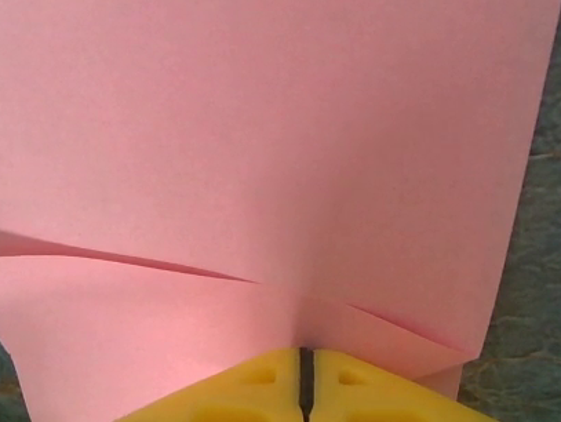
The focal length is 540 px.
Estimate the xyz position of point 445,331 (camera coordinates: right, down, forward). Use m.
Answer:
(0.024, 0.018, 0.079)

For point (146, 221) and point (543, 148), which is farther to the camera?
point (146, 221)

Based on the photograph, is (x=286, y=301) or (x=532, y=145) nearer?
(x=532, y=145)

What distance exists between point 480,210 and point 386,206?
0.01m

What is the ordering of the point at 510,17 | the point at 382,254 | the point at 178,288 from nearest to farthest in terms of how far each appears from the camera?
the point at 510,17 → the point at 382,254 → the point at 178,288

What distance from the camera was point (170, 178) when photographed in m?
0.09

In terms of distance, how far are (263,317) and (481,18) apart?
59mm

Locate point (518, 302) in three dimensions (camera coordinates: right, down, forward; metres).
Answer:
(0.033, 0.013, 0.073)

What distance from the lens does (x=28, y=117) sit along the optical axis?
0.10m

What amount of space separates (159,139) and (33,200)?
37mm

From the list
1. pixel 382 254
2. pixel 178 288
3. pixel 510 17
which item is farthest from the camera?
pixel 178 288

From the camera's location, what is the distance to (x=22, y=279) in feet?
0.40

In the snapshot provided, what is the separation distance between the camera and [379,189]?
0.240ft

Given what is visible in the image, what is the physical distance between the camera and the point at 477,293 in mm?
74

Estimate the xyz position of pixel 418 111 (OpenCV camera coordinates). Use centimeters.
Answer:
(1.7, -1.3, 6.6)

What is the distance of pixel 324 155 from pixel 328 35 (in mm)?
16

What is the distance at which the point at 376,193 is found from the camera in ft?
0.24

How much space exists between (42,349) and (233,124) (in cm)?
8.1

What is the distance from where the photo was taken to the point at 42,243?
112 mm

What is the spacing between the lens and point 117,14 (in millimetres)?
79

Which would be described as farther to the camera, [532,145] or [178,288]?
[178,288]

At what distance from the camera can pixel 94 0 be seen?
8.0 centimetres
